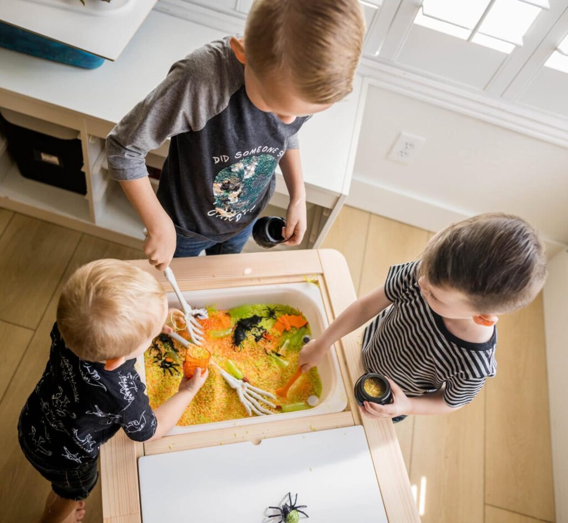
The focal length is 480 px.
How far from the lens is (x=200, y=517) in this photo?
0.77 m

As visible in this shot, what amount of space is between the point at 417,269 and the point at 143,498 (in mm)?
601

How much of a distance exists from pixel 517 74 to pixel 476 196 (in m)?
0.51

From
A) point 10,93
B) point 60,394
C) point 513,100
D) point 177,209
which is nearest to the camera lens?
point 60,394

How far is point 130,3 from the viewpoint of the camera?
1196 millimetres

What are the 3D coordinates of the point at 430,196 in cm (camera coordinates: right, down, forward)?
(56, -25, 185)

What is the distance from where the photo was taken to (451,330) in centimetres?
83

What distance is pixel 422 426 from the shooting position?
5.14 feet

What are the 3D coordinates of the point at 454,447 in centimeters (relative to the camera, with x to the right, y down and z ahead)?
(54, 60, 155)

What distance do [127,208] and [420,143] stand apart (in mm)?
1016

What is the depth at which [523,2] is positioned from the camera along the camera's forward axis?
121 centimetres

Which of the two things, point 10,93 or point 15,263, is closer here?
point 10,93

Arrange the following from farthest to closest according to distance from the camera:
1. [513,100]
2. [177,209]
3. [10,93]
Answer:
[513,100] → [10,93] → [177,209]

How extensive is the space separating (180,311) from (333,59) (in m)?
0.60

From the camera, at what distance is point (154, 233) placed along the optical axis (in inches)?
33.7

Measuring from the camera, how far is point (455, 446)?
155 cm

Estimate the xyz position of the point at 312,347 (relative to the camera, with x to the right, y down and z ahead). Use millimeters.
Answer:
(56, 173, 970)

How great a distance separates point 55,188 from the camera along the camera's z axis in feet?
5.36

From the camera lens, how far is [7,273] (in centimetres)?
157

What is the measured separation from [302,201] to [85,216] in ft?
2.90

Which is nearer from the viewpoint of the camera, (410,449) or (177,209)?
(177,209)

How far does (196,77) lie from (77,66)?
2.31 feet

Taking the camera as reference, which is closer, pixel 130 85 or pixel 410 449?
pixel 130 85
